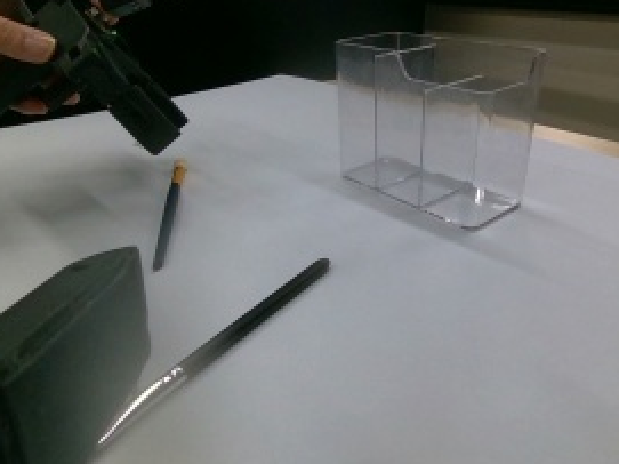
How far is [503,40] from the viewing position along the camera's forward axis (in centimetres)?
153.1

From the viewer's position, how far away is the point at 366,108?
333mm

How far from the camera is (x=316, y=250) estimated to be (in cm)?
29.1

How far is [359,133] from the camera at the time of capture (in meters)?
0.35

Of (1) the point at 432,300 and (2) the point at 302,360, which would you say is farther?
(1) the point at 432,300

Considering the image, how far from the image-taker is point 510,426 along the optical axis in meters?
0.17

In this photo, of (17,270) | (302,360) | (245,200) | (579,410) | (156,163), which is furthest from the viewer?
(156,163)

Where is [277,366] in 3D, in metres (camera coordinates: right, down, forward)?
(-0.013, 0.056, 0.209)

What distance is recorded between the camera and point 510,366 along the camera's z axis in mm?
197

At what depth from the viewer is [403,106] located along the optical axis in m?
0.30

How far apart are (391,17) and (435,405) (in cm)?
135.2

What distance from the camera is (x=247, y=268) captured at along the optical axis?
0.28 m

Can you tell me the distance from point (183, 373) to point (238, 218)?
14.2 centimetres

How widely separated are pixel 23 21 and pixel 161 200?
0.448 feet

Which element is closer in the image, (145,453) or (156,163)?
(145,453)

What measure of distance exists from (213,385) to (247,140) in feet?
1.02

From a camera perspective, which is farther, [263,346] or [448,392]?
[263,346]

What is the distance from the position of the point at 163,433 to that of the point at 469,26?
67.64 inches

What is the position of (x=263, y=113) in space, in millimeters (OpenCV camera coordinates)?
(-50, -133, 559)

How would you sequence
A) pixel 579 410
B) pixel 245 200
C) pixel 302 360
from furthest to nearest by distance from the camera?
1. pixel 245 200
2. pixel 302 360
3. pixel 579 410

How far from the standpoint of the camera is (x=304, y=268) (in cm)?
26.6

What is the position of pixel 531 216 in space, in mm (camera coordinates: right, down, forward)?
(142, -10, 310)

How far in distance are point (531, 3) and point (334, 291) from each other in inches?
43.69
